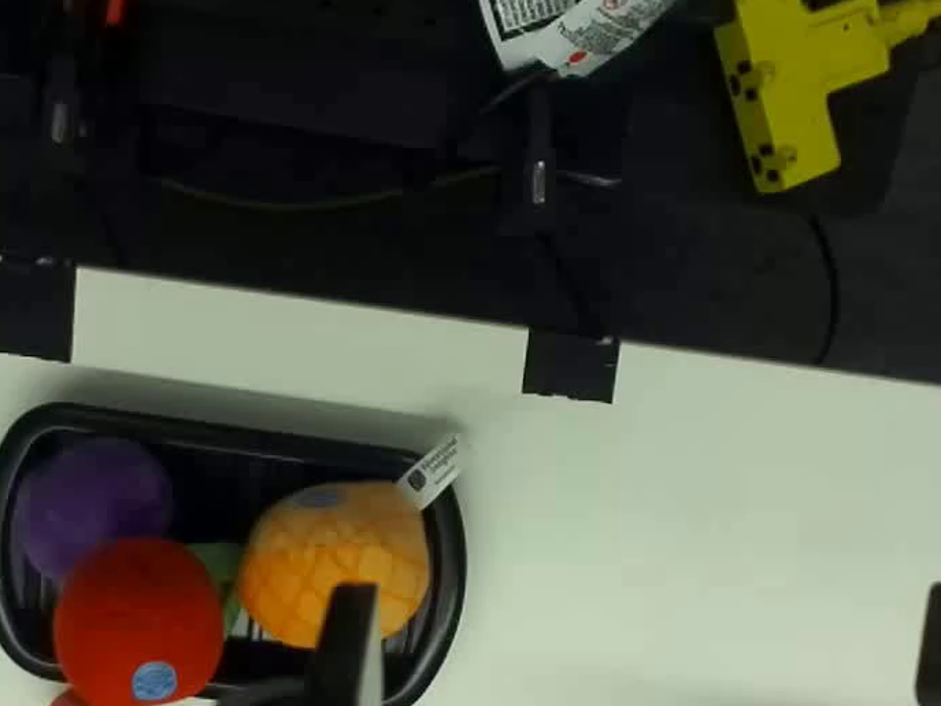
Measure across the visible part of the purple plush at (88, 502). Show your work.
True span ≈ 8.3 cm
Opposite edges: (13, 537), (163, 469)
Span in the image = √((163 - 13)² + (537 - 469)²) = 165 px
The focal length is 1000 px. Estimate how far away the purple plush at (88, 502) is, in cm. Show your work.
Depth = focal length · true span / span in the image = 1000 · 8.3 / 165 = 50.3 cm
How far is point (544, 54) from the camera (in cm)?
46.8
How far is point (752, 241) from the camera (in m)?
1.309
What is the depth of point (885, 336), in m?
1.347
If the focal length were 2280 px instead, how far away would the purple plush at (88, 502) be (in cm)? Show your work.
Depth = focal length · true span / span in the image = 2280 · 8.3 / 165 = 114.7 cm
